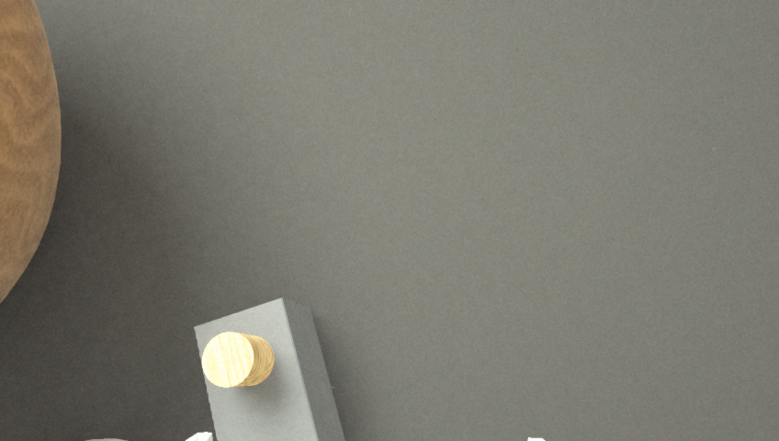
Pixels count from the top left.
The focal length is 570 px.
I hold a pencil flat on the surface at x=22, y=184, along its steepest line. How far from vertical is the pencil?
About 23°.
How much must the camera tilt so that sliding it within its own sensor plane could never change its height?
About 17°.
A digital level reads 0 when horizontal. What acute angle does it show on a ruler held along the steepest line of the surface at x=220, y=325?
About 1°.
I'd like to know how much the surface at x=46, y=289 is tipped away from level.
About 0°.
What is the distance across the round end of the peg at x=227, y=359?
About 1.7 cm.
